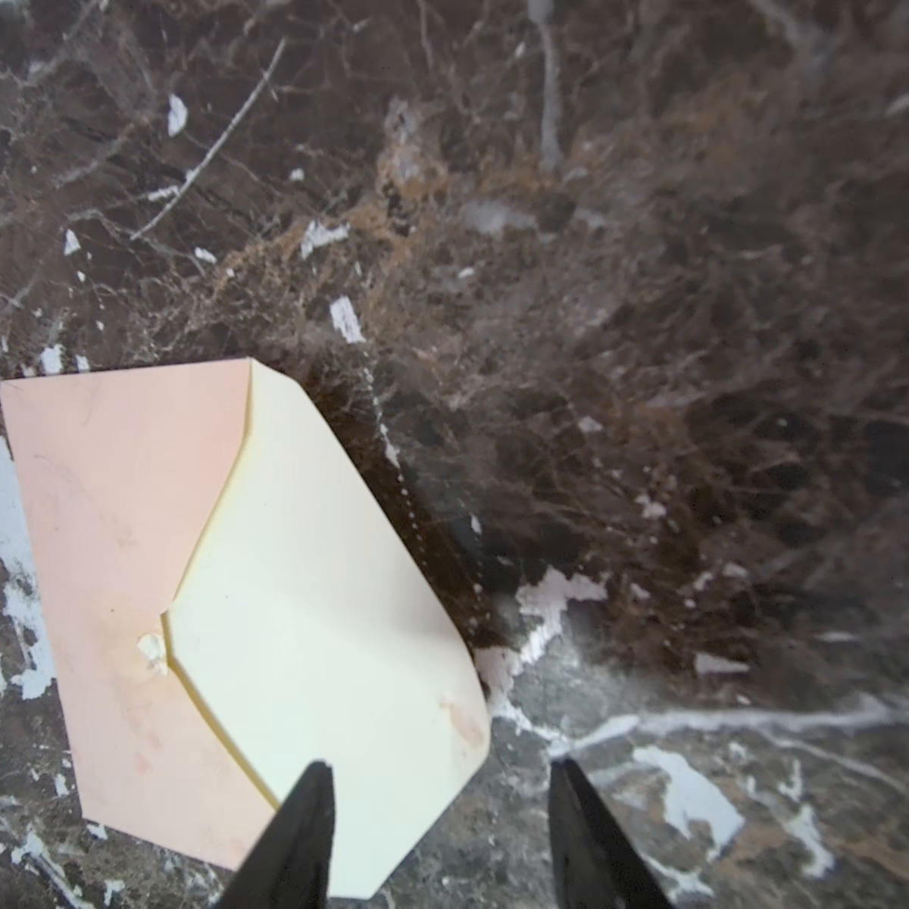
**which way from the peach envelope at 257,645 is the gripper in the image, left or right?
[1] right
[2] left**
[1]

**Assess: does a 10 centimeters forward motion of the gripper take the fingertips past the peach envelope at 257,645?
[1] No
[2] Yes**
[2]

